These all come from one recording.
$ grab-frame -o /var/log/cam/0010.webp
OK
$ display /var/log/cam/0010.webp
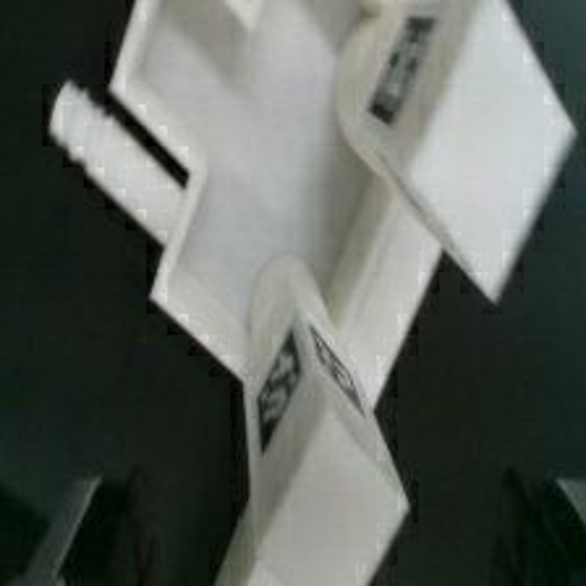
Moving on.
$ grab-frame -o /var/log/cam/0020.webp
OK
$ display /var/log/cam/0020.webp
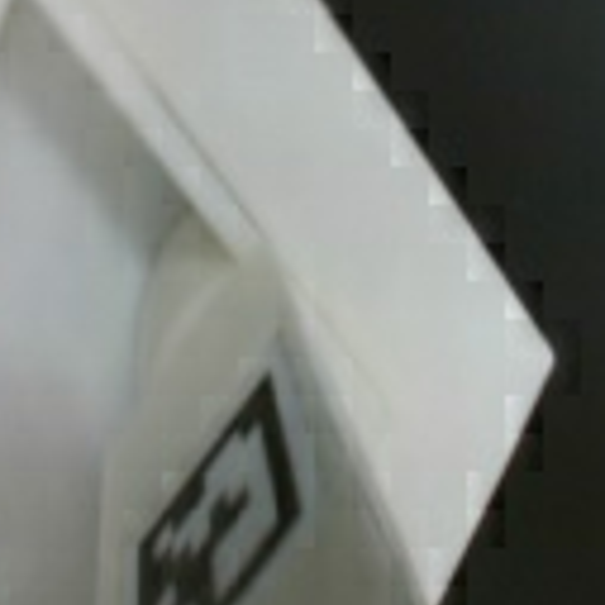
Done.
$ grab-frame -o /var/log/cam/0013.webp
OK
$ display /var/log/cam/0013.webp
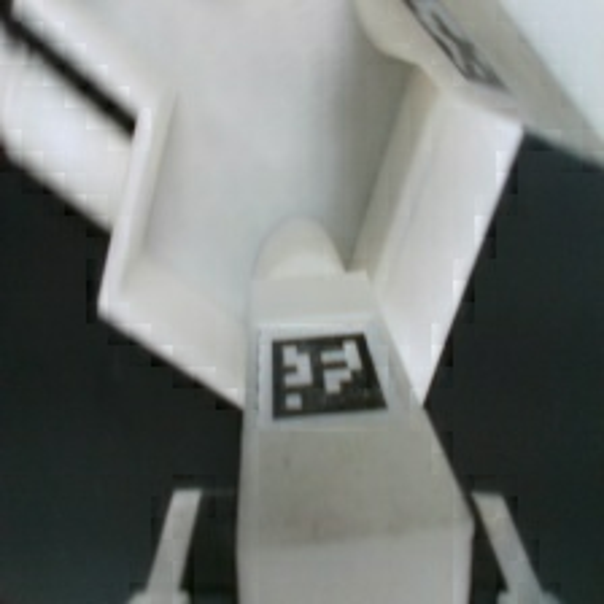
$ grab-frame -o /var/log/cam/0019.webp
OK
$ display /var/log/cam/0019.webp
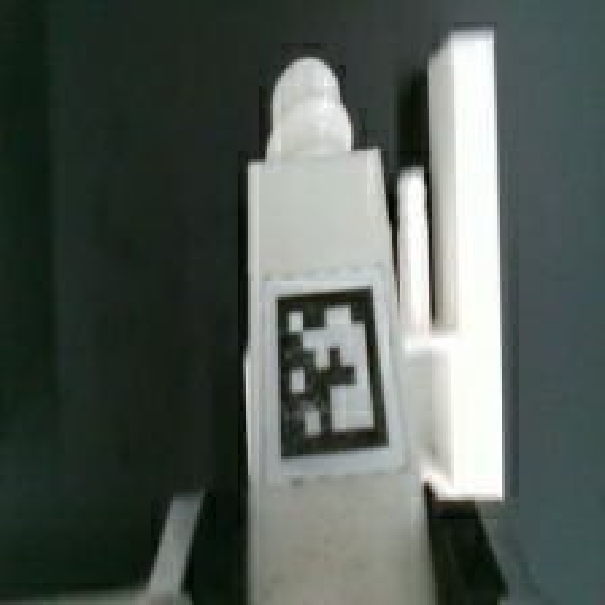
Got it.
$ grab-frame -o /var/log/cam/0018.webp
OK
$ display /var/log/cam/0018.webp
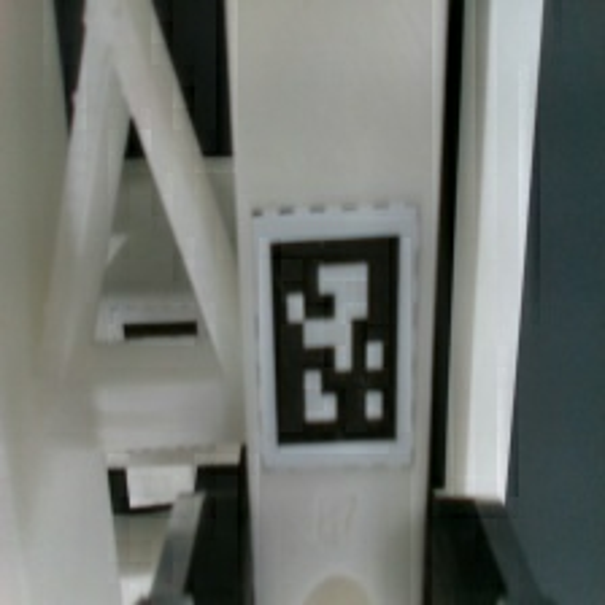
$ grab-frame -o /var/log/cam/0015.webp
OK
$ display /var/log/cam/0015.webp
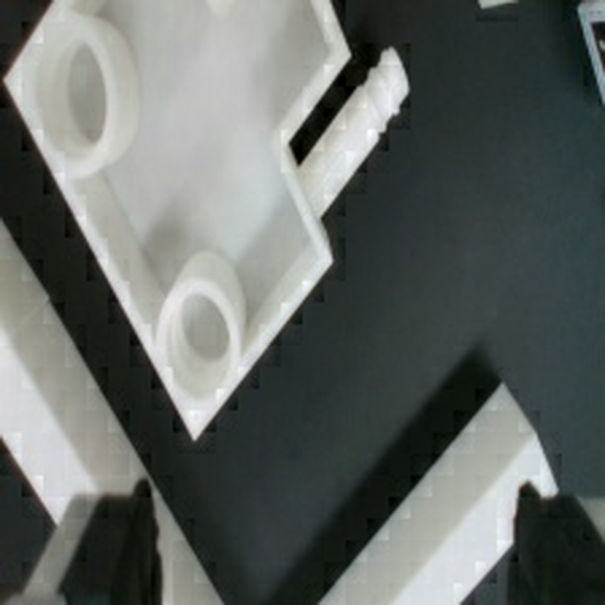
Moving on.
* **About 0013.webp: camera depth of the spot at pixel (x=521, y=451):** 16.8 cm
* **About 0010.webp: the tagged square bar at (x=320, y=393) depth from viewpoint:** 10.9 cm
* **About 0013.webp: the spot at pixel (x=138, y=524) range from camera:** 15.9 cm
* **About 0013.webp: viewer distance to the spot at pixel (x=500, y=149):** 11.5 cm
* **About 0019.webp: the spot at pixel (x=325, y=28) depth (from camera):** 21.6 cm
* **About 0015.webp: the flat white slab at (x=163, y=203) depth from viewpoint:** 18.6 cm
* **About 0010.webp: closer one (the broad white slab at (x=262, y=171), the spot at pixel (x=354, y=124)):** the spot at pixel (x=354, y=124)
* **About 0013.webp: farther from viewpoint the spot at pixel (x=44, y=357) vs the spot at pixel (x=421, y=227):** the spot at pixel (x=44, y=357)
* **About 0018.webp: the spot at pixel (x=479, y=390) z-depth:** 20.0 cm
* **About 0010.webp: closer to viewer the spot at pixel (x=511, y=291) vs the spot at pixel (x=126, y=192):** the spot at pixel (x=126, y=192)
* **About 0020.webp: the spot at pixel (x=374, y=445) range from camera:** 12.4 cm
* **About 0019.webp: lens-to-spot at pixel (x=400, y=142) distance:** 22.3 cm
